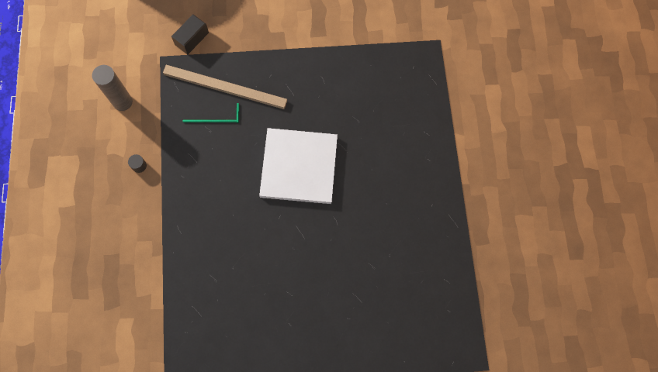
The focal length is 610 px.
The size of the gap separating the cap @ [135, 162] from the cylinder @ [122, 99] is 6.7 cm.
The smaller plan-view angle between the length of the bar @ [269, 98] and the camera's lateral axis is 16°.
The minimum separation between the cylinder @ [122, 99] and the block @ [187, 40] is 8.7 cm.
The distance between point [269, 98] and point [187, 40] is 12.5 cm.
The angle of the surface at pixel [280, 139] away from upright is 90°.
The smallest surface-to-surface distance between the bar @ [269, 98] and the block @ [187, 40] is 2.3 cm.
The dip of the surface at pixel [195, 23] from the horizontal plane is 0°.
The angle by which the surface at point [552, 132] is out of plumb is 90°.
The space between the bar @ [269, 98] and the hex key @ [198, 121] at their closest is 1.0 cm.
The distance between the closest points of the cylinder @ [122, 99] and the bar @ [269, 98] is 4.9 cm.
